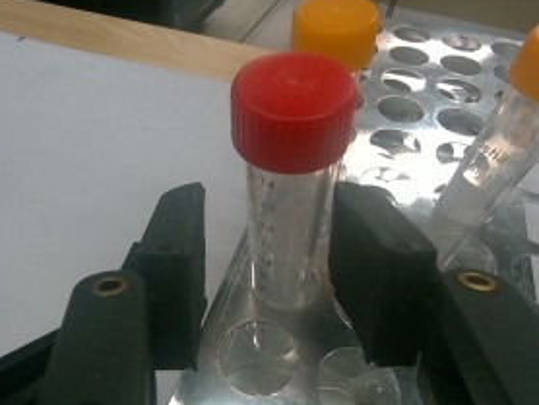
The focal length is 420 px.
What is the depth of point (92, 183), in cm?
23.9
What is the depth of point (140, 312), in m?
0.07
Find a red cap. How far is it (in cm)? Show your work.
Pixel: (293, 88)
Endpoints: (231, 113), (351, 113)
Size in the image = 351 − 231 = 120 px
Actual size ≈ 1.7 cm
Depth = focal length × actual size / size in the image = 420 × 1.7 / 120 = 6.0 cm
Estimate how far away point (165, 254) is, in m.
0.08
